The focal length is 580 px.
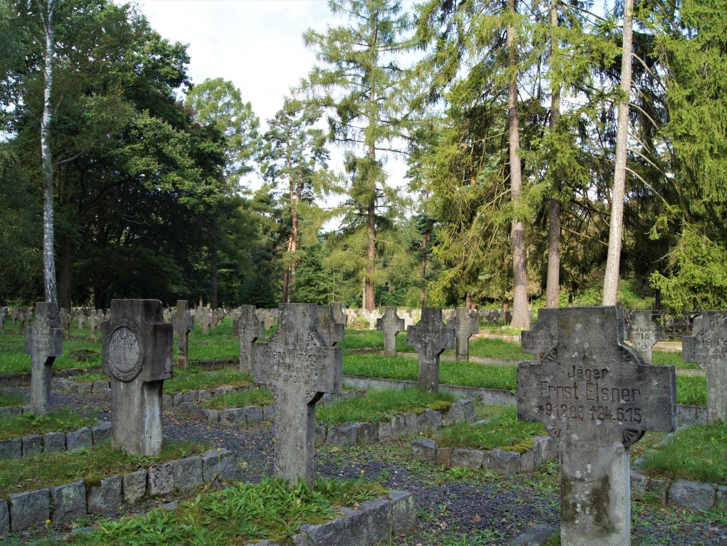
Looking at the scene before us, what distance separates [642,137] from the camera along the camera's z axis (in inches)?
845

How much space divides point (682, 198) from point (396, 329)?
11415mm

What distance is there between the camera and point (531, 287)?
40538 millimetres

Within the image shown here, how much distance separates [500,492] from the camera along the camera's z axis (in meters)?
5.43

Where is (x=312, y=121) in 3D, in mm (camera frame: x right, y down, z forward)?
(-2852, -8573, 32758)

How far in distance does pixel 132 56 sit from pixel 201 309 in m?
12.2

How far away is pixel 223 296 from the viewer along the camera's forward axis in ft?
162

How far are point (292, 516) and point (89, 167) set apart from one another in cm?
2726

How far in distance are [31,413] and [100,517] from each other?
2.98m

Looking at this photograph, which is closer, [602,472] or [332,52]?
[602,472]

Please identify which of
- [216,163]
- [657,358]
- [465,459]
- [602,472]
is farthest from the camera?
[216,163]

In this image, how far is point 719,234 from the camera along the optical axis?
19254 millimetres

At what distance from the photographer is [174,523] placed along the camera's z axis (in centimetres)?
388

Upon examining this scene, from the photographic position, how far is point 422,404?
8.69 m

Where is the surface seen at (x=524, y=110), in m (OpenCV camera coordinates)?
(6.53, -6.58, 23.36)

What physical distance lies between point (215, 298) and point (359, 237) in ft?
45.9

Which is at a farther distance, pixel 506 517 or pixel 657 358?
pixel 657 358

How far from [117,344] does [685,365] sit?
39.4 feet

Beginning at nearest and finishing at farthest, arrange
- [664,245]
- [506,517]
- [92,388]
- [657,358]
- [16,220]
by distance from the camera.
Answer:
[506,517] < [92,388] < [657,358] < [16,220] < [664,245]

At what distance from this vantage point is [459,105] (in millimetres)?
22158

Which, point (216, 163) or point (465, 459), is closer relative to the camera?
point (465, 459)

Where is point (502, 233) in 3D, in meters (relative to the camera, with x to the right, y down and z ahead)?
(5.67, -1.59, 23.55)

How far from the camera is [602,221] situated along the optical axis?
2369 cm
